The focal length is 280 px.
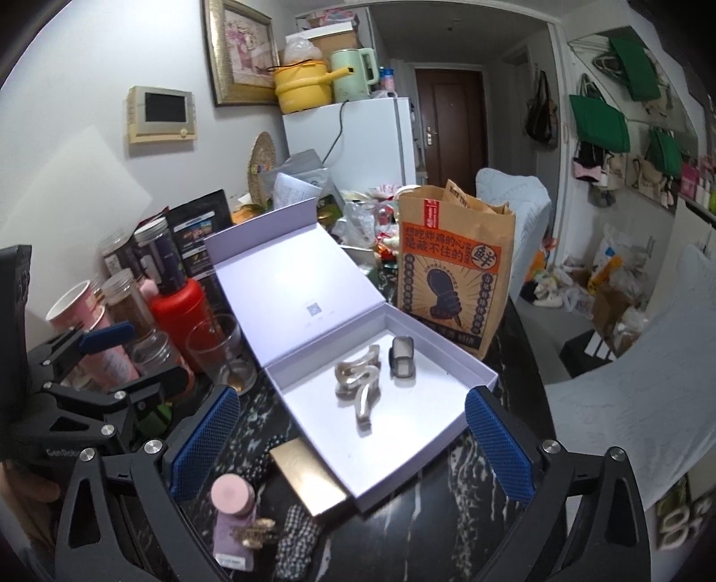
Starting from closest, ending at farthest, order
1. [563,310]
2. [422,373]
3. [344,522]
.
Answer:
[344,522] → [422,373] → [563,310]

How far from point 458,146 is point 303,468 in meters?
4.00

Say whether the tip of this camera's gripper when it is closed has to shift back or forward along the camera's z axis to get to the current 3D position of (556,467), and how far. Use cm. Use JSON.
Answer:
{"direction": "back", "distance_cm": 7.6}

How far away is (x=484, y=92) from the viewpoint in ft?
8.17

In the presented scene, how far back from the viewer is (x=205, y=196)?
423mm

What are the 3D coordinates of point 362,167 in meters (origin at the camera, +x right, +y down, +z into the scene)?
(0.038, -0.545, 0.990)

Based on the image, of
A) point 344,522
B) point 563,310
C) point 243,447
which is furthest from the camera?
point 563,310

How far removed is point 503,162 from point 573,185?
1.62 meters

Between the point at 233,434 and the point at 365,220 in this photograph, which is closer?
the point at 233,434

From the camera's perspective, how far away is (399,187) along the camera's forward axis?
3.115 feet

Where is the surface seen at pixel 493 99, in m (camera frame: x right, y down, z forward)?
(1.748, -2.556, 2.359)

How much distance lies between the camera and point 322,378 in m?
0.41

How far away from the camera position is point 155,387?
0.385 feet

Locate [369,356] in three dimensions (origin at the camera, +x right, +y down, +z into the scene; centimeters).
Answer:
(2.5, 7.2, 38.8)

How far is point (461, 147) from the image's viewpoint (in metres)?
3.11

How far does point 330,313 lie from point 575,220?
1.99m

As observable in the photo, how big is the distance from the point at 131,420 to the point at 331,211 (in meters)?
0.68

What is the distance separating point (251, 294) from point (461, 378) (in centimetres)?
34.5

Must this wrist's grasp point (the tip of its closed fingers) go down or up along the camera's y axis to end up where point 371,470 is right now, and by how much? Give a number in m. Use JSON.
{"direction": "down", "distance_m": 0.155}

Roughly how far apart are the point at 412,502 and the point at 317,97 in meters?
1.19

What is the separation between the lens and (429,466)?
0.27 metres

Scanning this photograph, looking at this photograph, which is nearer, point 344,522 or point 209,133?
point 344,522

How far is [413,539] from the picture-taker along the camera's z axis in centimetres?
20.4

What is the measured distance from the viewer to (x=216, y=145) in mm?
682

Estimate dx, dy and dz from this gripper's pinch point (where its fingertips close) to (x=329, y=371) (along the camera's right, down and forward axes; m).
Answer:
(-0.037, 0.065, 0.286)

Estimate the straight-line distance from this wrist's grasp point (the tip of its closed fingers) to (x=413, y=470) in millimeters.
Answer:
204

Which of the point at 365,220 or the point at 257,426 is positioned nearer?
the point at 257,426
